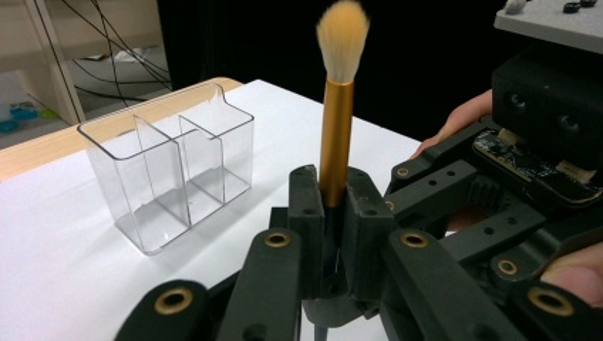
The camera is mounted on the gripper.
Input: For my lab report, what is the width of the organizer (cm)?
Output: 13.2 centimetres
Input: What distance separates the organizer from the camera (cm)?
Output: 22.2 centimetres
